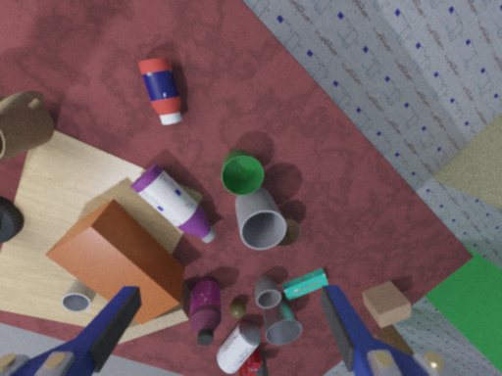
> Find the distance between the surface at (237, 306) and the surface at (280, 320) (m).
0.103 m
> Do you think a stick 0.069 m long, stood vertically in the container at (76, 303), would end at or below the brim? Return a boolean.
false
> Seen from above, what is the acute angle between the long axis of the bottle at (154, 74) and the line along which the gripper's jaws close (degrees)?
81°
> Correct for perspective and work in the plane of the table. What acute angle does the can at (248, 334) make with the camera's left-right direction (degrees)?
59°
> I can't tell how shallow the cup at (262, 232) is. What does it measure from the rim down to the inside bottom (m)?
0.097 m
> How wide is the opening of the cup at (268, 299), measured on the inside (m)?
0.049 m
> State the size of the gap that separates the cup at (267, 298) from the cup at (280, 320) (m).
0.030 m
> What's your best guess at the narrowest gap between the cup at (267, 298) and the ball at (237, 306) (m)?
0.042 m
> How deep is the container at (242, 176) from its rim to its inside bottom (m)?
0.054 m
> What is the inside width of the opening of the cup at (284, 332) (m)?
0.084 m
